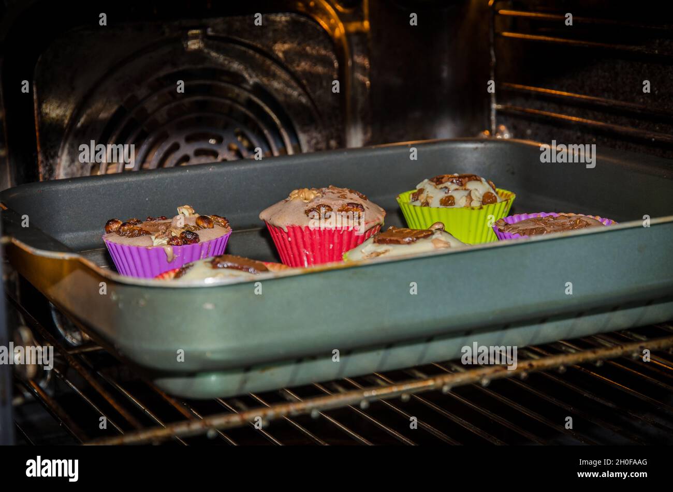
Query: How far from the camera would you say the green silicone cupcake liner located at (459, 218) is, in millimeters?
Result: About 819 mm from the camera.
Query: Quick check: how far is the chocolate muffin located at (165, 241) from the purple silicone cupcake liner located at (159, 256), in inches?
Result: It comes to 0.4 in.
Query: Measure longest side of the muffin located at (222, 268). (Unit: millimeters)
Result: I'd guess 68 mm.
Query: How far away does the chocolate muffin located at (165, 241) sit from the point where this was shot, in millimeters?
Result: About 749 mm.
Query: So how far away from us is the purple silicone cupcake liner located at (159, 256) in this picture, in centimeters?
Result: About 75.2 cm.
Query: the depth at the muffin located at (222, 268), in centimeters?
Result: 65.5 cm from the camera.
